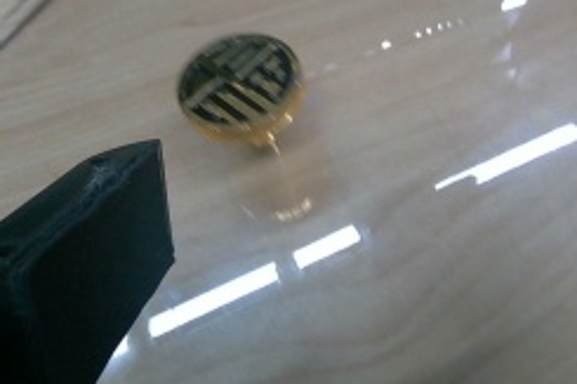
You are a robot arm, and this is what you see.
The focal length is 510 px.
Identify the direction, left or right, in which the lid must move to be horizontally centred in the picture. left
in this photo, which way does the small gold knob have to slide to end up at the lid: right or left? right
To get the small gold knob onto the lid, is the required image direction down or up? down
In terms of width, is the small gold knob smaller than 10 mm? no
